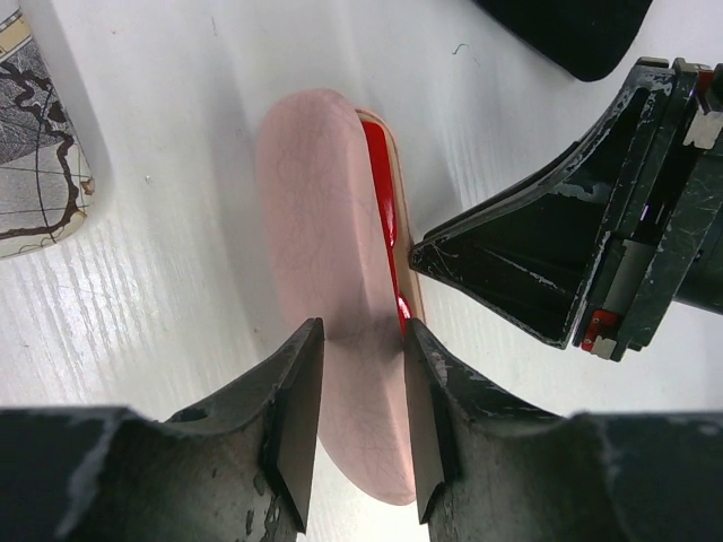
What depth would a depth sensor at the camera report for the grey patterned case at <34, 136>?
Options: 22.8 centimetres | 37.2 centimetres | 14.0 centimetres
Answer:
14.0 centimetres
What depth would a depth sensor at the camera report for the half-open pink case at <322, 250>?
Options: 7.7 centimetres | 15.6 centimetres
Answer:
15.6 centimetres
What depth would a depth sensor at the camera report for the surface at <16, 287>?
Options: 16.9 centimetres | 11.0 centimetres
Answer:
16.9 centimetres
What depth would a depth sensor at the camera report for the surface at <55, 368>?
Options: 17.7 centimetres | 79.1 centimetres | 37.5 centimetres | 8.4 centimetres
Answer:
17.7 centimetres
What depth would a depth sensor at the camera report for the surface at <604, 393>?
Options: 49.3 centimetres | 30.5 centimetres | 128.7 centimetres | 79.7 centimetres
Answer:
30.5 centimetres
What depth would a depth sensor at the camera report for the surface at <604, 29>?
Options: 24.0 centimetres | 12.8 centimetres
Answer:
24.0 centimetres
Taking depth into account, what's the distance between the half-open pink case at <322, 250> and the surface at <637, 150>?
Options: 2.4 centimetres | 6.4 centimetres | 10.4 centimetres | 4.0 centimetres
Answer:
10.4 centimetres
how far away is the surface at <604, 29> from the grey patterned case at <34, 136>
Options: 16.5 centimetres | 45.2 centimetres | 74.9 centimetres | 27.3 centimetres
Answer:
27.3 centimetres
